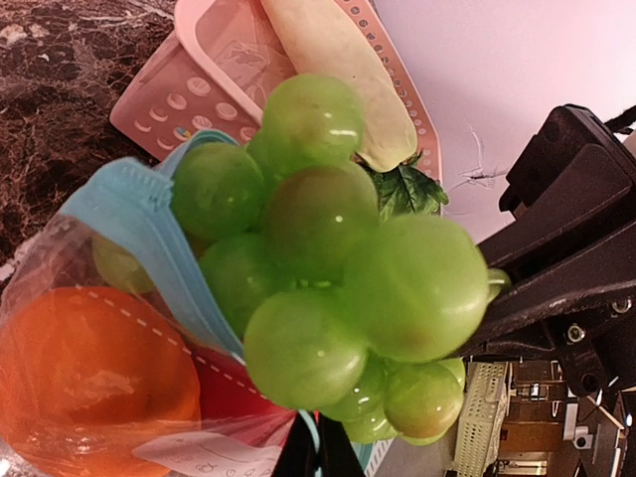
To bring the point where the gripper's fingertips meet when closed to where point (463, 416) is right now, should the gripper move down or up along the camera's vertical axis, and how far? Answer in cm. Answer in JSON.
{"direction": "down", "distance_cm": 33.1}

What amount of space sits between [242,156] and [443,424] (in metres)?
0.079

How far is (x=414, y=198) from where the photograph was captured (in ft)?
1.024

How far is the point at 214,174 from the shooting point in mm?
78

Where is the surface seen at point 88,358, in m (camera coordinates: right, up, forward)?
(-0.070, -0.037, 0.088)

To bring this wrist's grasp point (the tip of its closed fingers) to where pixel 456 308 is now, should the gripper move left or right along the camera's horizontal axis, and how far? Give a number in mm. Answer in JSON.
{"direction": "right", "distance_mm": 21}

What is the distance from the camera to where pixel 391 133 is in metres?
0.260

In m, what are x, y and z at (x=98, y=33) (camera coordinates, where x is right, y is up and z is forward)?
(-0.114, 0.112, 0.137)

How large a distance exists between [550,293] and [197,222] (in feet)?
0.276

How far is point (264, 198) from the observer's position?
82 millimetres

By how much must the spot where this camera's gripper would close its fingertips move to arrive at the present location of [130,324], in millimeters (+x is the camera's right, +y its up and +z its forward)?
(-58, 27, 2)

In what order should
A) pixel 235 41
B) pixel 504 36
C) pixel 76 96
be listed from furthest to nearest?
pixel 504 36
pixel 235 41
pixel 76 96

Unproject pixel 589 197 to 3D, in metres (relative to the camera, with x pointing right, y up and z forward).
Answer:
(0.074, 0.011, 0.068)

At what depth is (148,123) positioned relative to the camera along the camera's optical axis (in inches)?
5.42

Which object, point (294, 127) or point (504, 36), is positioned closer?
point (294, 127)

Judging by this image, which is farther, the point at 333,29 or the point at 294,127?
the point at 333,29

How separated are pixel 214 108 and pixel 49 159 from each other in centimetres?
8.2

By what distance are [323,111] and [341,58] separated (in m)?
0.192

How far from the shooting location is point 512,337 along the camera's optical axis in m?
0.085

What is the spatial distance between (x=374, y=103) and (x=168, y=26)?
160 millimetres

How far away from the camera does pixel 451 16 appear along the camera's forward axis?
0.533m

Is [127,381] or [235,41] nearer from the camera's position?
[127,381]

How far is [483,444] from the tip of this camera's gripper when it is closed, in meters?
0.742

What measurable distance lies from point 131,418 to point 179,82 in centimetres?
11.9

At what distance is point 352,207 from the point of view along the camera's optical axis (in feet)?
0.215

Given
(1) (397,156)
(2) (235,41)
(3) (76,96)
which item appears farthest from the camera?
(1) (397,156)

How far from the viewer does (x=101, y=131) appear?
14.2cm
